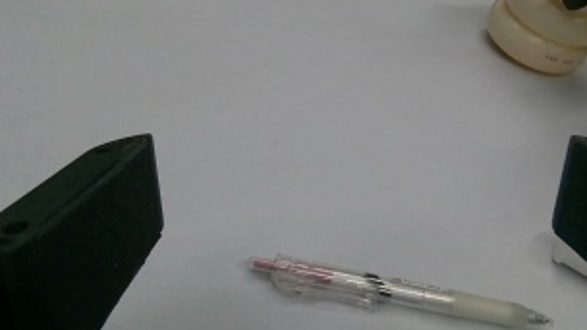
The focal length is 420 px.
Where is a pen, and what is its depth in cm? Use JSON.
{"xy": [304, 276], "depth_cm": 19.0}
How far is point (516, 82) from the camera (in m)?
0.38
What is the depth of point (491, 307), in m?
0.20
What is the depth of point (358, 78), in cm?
32.7
